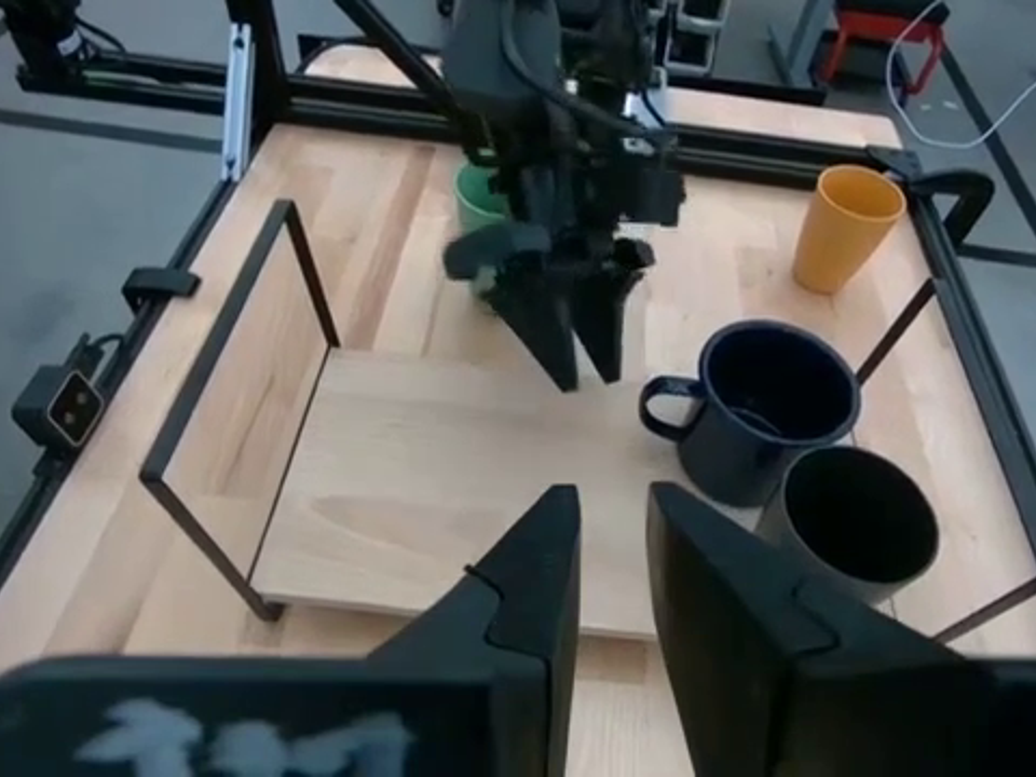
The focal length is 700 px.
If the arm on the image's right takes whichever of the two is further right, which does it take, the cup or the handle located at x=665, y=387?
The cup.
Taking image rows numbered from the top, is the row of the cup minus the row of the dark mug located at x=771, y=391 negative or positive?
Negative.
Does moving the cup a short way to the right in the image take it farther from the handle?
Yes.
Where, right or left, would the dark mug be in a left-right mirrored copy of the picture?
Left.
